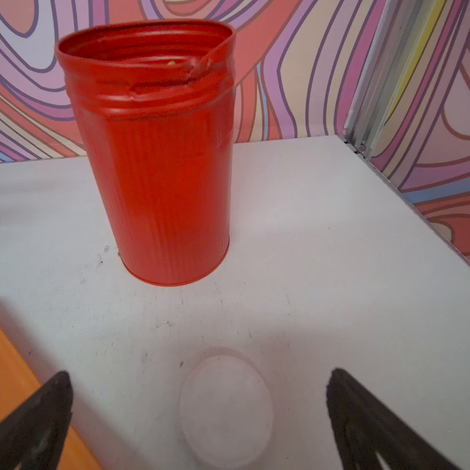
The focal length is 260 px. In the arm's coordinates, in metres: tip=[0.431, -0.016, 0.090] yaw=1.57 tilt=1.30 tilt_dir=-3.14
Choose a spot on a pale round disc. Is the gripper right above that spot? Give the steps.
Pale round disc: at (225, 410)
Spot straight below the gripper: (205, 437)
Offset right in the image: about 0.011 m
Offset up in the image: about 0.011 m
Image right, in the arm's axes = (cos(yaw), sin(yaw)) = (cos(1.57), sin(1.57)) = (0.001, 1.000)
Image up, in the arm's axes = (-sin(yaw), cos(yaw)) = (-1.000, 0.001)
Move = offset right * image right + offset up * image up = 0.011 * (0.001, 1.000) + 0.011 * (-1.000, 0.001) = (-0.011, 0.011) m
Target = tip + move = (0.431, -0.016) + (-0.011, 0.011) = (0.420, -0.005) m
Length of the move = sqrt((-0.011)^2 + 0.011^2) = 0.016 m
Lined up (within 0.02 m)? 0.016 < 0.02, so yes
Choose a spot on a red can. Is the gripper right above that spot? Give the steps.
Red can: at (165, 183)
Spot straight below the gripper: (205, 437)
Offset right in the image: about -0.024 m
Offset up in the image: about 0.100 m
Image right, in the arm's axes = (cos(yaw), sin(yaw)) = (cos(1.57), sin(1.57)) = (0.001, 1.000)
Image up, in the arm's axes = (-sin(yaw), cos(yaw)) = (-1.000, 0.001)
Move = offset right * image right + offset up * image up = -0.024 * (0.001, 1.000) + 0.100 * (-1.000, 0.001) = (-0.100, -0.024) m
Target = tip + move = (0.431, -0.016) + (-0.100, -0.024) = (0.331, -0.040) m
Length of the move = sqrt((-0.100)^2 + (-0.024)^2) = 0.103 m
Lined up (within 0.02 m)? 0.103 >= 0.02, so no
